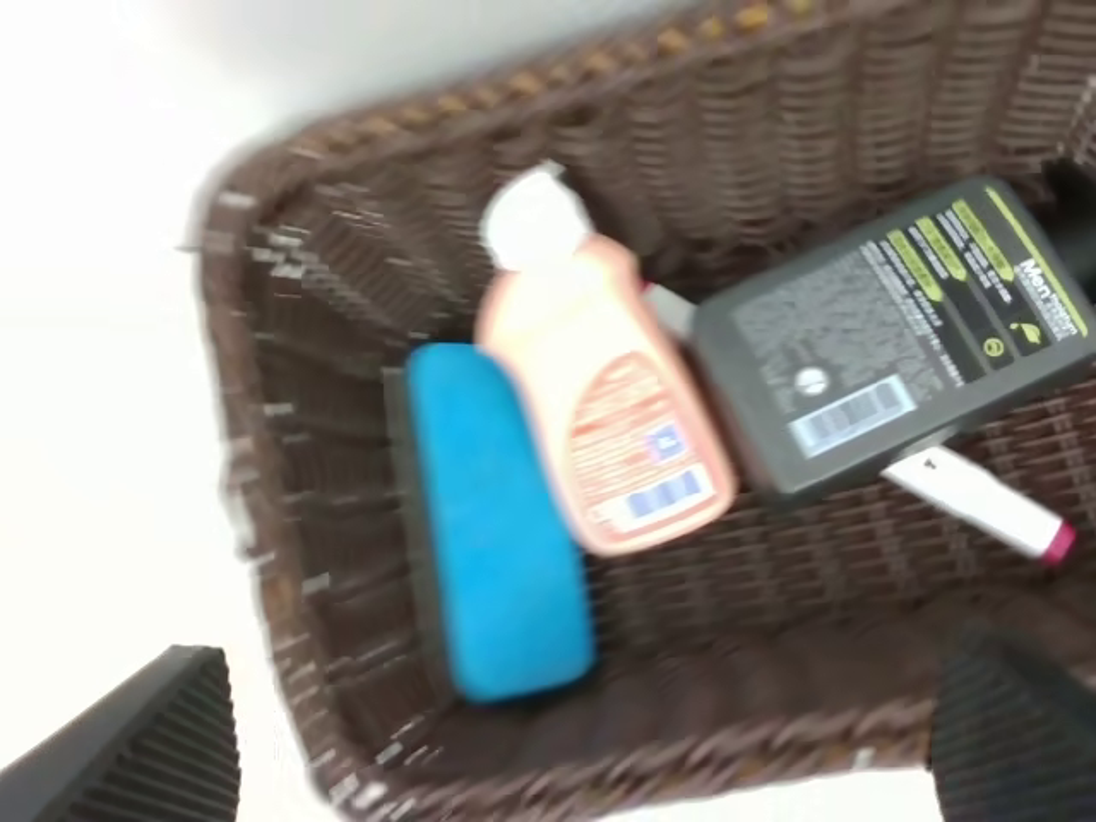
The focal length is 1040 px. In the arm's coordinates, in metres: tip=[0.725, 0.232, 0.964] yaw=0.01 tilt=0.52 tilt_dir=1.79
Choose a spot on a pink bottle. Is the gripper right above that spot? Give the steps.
Pink bottle: at (637, 470)
Spot straight below the gripper: (644, 579)
Offset right in the image ≈ 0.000 m
Offset up in the image ≈ 0.033 m
Image right, in the arm's axes = (cos(yaw), sin(yaw)) = (cos(0.01), sin(0.01)) = (1.000, 0.010)
Image up, in the arm's axes = (-sin(yaw), cos(yaw)) = (-0.010, 1.000)
Move = offset right × image right + offset up × image up = 0.000 × (1.000, 0.010) + 0.033 × (-0.010, 1.000) = (0.000, 0.033) m
New position = tip + move = (0.725, 0.232) + (0.000, 0.033) = (0.725, 0.265) m
Length of the move = √(0.000² + 0.033²) = 0.033 m
Lined up (within 0.02 m)? 0.033 ≥ 0.02, so no
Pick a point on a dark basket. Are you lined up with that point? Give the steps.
Dark basket: at (728, 132)
Spot straight below the gripper: (644, 579)
Offset right in the image ≈ 0.027 m
Offset up in the image ≈ 0.131 m
Image right, in the arm's axes = (cos(yaw), sin(yaw)) = (cos(0.01), sin(0.01)) = (1.000, 0.010)
Image up, in the arm's axes = (-sin(yaw), cos(yaw)) = (-0.010, 1.000)
Move = offset right × image right + offset up × image up = 0.027 × (1.000, 0.010) + 0.131 × (-0.010, 1.000) = (0.026, 0.131) m
New position = tip + move = (0.725, 0.232) + (0.026, 0.131) = (0.751, 0.363) m
Length of the move = √(0.026² + 0.131²) = 0.134 m
Lined up (within 0.02 m)? 0.134 ≥ 0.02, so no
